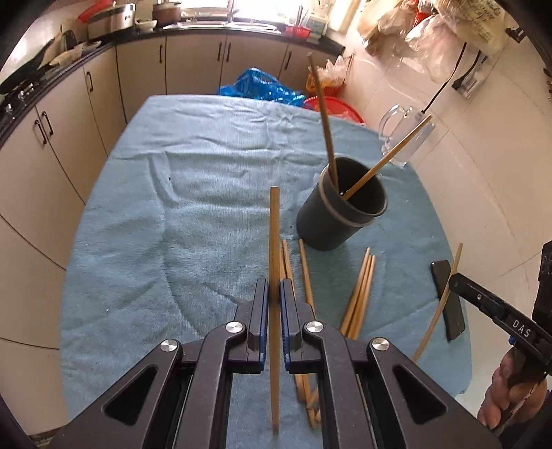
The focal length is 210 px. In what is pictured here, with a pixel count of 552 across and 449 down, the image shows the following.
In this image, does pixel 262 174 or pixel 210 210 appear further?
pixel 262 174

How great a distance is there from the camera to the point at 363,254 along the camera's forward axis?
296 millimetres

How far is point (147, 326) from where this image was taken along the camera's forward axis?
17.8 cm

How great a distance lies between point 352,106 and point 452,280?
1.096 metres

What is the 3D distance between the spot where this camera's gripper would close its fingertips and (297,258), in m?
0.138

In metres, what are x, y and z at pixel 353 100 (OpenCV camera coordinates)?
(0.419, -0.688, 0.919)

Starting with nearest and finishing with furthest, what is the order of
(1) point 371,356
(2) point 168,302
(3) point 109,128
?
1. (1) point 371,356
2. (2) point 168,302
3. (3) point 109,128

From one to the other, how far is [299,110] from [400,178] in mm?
294

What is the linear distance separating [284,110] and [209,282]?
1.352ft

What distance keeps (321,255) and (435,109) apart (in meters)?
0.675

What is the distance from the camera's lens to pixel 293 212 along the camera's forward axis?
0.977 feet

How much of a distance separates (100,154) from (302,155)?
129.9cm

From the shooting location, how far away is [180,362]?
6.1 cm

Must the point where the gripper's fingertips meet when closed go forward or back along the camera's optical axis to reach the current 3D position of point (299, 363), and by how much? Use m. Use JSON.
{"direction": "back", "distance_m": 0.065}

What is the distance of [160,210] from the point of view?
0.810ft

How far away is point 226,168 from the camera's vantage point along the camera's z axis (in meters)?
0.308

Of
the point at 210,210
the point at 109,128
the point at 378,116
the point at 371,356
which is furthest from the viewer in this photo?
the point at 109,128

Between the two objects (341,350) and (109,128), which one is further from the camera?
(109,128)

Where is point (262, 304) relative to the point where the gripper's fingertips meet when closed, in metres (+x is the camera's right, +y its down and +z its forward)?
(-0.006, 0.000, -0.034)

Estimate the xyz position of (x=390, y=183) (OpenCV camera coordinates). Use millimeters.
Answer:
(255, -103, 409)

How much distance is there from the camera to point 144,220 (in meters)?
0.233

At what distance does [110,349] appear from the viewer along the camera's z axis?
149 millimetres

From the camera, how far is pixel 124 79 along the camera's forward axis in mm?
859

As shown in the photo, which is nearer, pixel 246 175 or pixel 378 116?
pixel 246 175

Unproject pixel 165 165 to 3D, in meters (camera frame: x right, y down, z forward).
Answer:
(-0.167, -0.099, 0.283)

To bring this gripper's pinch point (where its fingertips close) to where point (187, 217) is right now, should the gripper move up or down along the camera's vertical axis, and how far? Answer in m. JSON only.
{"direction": "up", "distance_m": 0.051}

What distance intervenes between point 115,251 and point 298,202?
26.1cm
